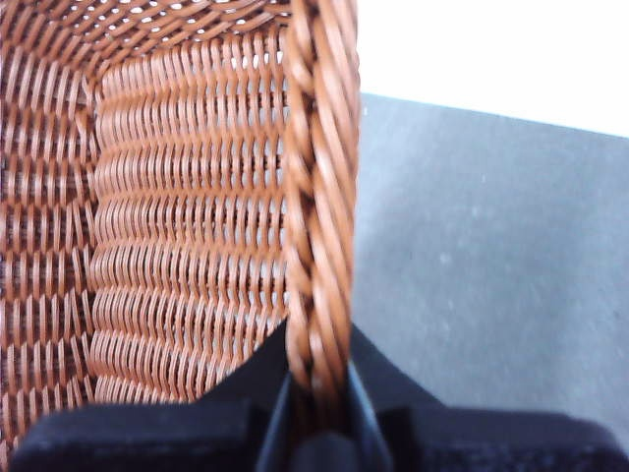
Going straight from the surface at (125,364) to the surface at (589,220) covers 53.9 cm.
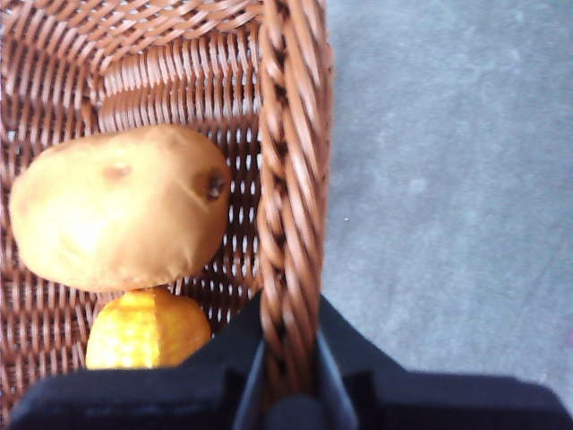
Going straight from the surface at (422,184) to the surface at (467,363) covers 11.5 cm.
